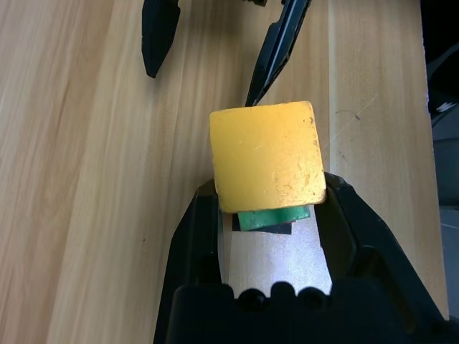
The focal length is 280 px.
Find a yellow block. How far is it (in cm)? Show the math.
Location: (267, 153)
Edges: (214, 162), (320, 151)
Span in pixels = sqrt((320 - 214)^2 + (162 - 151)^2) = 107 px
Real span ≈ 4.3 cm
Depth = focal length * real span / span in pixels = 280 * 4.3 / 107 = 11.3 cm
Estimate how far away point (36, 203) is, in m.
0.248
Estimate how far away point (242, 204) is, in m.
0.111
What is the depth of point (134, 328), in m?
0.226
